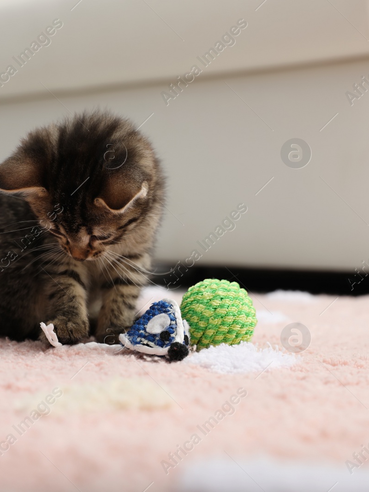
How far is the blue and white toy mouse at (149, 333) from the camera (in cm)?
112.5
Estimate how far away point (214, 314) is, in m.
1.15
